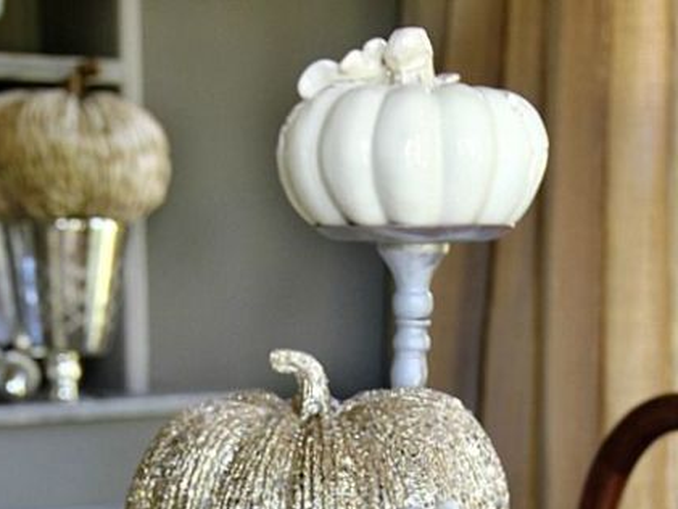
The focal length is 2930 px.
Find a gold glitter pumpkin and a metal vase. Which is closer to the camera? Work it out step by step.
Gold glitter pumpkin: at (297, 490), depth ≈ 168.1 cm
Metal vase: at (58, 289), depth ≈ 367.5 cm
Comparison: 168.1 < 367.5
Closer: gold glitter pumpkin
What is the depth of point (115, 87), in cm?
374.7
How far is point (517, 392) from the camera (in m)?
3.73
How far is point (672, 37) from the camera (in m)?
3.40
